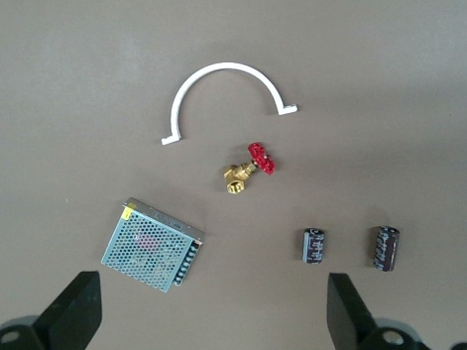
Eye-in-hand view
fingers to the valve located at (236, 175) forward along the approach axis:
0.390m
